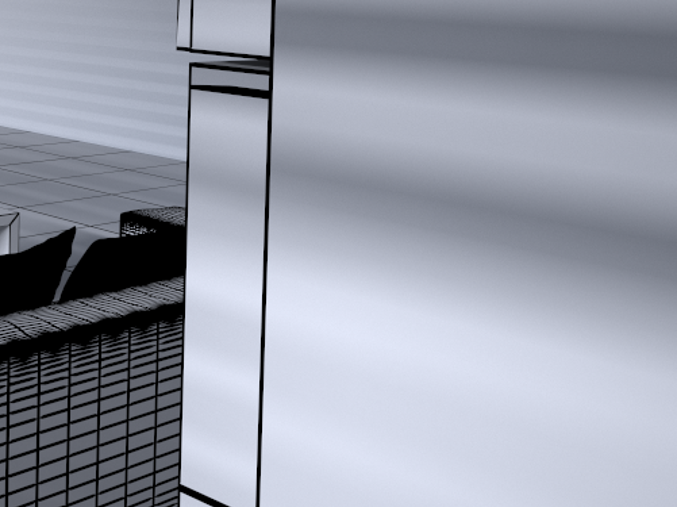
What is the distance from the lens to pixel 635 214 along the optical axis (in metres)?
0.58

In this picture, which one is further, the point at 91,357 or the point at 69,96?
the point at 69,96

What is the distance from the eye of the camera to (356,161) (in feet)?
2.29

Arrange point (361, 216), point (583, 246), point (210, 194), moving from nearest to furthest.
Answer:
point (583, 246)
point (361, 216)
point (210, 194)

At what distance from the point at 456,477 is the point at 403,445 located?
0.04 meters

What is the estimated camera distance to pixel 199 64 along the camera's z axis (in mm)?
1045

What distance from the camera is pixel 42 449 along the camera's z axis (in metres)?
2.43

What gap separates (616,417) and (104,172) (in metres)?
7.09

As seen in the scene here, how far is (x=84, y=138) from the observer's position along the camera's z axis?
8.73m

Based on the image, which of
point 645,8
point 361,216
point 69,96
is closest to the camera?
point 645,8

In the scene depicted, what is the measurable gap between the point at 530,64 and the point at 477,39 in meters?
0.03

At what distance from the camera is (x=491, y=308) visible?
0.65 metres

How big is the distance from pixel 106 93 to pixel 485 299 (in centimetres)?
812

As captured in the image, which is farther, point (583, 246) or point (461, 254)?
point (461, 254)

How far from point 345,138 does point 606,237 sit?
0.57 feet

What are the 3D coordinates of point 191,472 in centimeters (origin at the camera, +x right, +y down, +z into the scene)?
(-13, 19, 113)

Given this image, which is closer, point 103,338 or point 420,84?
point 420,84

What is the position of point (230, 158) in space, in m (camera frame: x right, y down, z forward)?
(-0.09, -0.08, 1.04)

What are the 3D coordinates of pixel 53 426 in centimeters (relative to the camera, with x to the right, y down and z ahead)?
(-56, 33, 244)

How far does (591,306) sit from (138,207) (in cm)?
597

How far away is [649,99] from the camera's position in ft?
1.87

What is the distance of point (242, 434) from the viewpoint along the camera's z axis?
107 centimetres

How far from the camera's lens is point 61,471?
248 centimetres
